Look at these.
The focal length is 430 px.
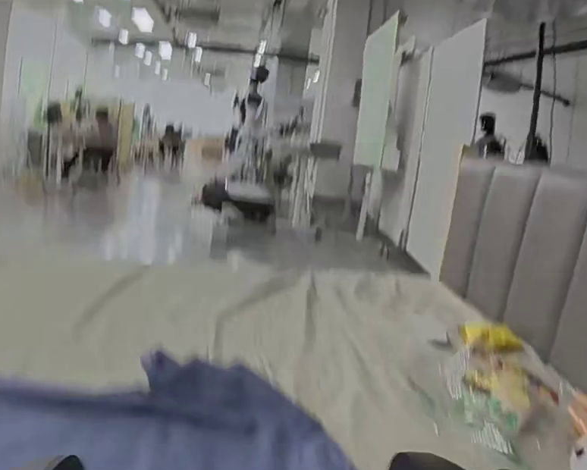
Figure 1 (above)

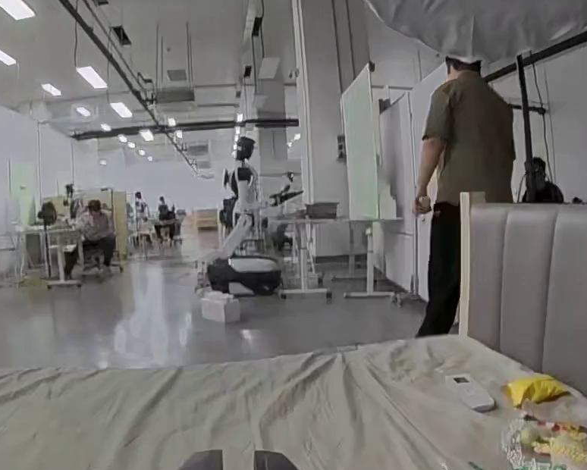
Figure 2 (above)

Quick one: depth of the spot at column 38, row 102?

646 centimeters

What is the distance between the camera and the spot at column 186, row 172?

697 centimeters

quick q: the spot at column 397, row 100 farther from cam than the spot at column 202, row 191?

no

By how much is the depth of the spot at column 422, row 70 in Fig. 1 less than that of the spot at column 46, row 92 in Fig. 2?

306 centimeters

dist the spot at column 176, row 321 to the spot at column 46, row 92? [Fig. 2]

564 centimeters

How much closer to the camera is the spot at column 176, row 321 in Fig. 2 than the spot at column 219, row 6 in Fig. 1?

371 centimeters

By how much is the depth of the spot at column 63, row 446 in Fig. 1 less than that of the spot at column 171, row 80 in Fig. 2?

667 centimeters

